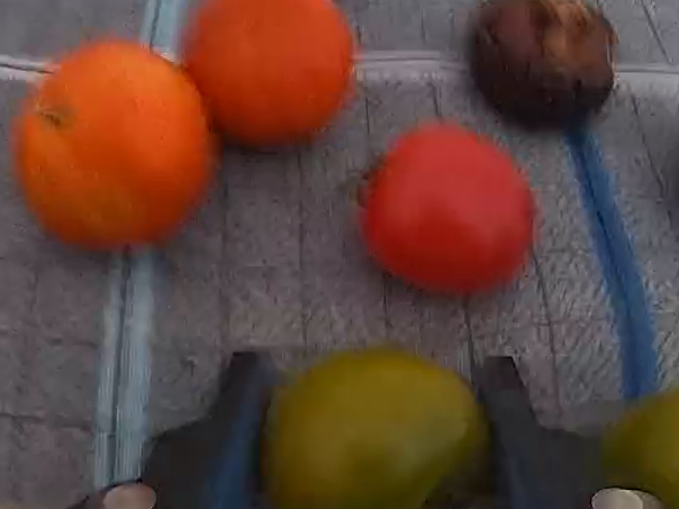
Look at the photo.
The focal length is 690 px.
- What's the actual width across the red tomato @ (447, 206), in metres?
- Close to 0.035 m.
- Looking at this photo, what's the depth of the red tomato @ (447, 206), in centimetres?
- The red tomato @ (447, 206) sits about 12.3 cm away.
